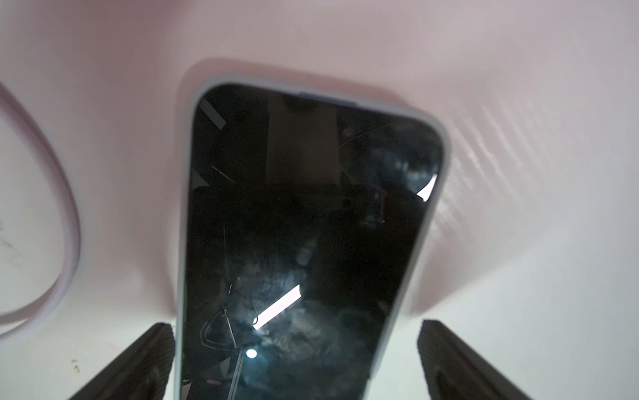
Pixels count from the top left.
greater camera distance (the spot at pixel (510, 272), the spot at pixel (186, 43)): spot at pixel (510, 272)
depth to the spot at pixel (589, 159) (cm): 9.1
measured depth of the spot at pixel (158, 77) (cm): 7.4
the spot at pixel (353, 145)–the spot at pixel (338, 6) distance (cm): 3.5
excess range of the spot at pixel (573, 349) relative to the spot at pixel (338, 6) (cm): 5.1
